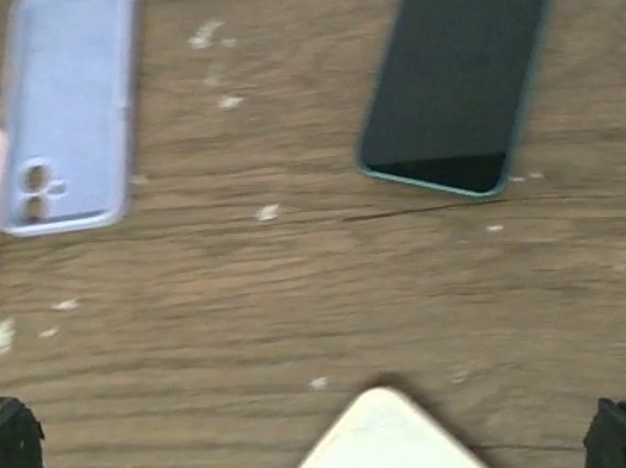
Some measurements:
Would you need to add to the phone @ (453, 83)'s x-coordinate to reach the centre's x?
no
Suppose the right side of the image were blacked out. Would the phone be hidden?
yes
